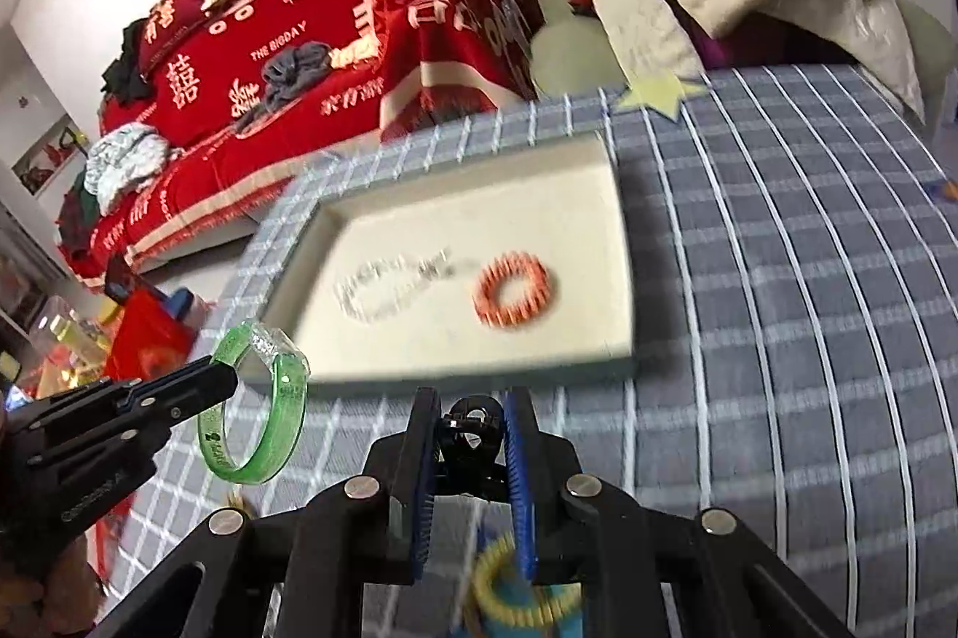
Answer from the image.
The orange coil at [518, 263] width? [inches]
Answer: Looks like 2.0in.
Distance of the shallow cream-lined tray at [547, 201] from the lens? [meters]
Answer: 0.356m.
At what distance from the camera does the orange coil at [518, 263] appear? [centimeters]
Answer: The depth is 30.7cm.
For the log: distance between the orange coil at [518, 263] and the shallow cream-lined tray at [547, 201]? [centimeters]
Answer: The distance is about 7.9cm.
